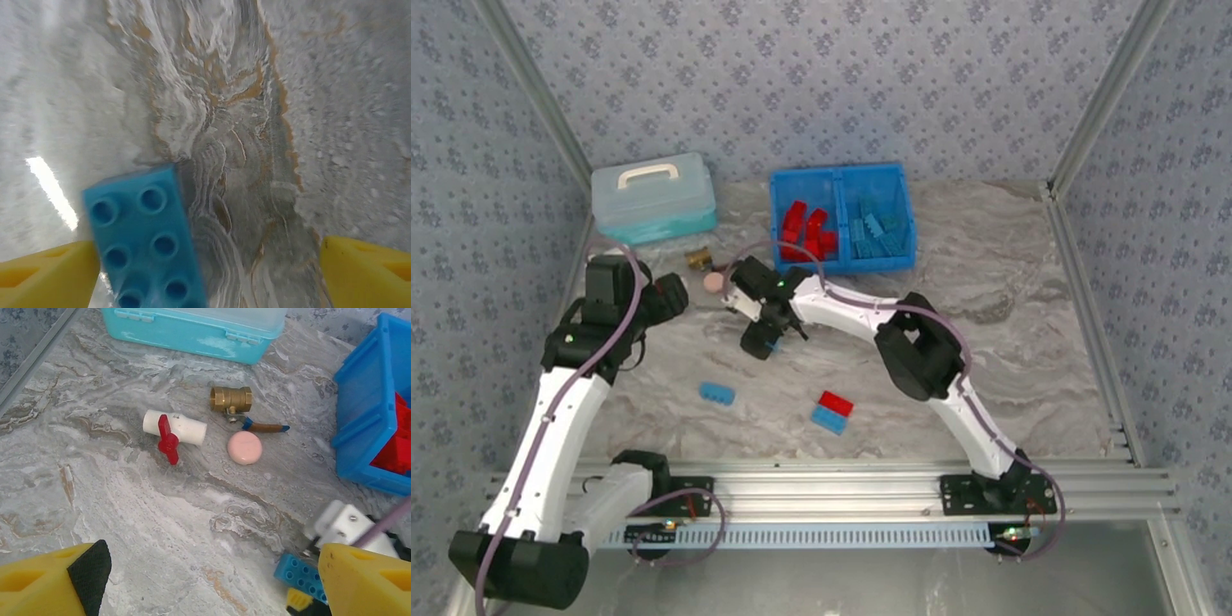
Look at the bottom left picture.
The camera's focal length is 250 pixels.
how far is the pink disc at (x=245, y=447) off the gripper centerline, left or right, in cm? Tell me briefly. 4.6 cm right.
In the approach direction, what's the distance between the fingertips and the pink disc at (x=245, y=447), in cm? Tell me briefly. The pink disc at (x=245, y=447): 25.6 cm.
